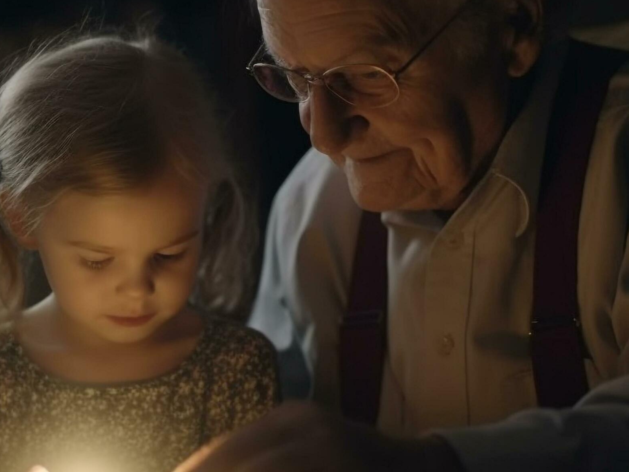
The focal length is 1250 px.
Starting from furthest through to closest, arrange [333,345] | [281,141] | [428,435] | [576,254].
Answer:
[281,141], [333,345], [576,254], [428,435]

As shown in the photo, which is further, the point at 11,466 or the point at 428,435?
the point at 11,466

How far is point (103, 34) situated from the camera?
146 cm

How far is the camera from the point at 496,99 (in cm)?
120

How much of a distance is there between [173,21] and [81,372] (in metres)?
1.73

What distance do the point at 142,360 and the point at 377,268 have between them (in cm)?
26

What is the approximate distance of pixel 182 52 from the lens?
4.82ft

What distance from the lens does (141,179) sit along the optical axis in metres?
1.17

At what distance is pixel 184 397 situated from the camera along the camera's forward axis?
127 centimetres

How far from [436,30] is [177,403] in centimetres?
45

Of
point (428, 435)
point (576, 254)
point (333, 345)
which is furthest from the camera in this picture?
point (333, 345)

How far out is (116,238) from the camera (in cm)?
115

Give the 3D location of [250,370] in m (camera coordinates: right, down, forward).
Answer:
(-0.07, 0.14, 1.27)

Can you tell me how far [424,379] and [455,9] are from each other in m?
0.36

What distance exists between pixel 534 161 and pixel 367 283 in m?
0.23

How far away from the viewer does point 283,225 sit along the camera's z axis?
1.45 m

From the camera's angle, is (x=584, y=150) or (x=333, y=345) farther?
(x=333, y=345)

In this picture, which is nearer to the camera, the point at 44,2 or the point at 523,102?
the point at 523,102

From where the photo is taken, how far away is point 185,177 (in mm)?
1209

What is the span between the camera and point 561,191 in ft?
3.71

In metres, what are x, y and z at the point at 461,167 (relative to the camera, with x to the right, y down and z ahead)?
(0.14, -0.07, 1.20)

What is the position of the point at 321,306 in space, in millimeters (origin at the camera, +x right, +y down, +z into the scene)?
(7, 76, 1363)

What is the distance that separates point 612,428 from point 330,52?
0.42m
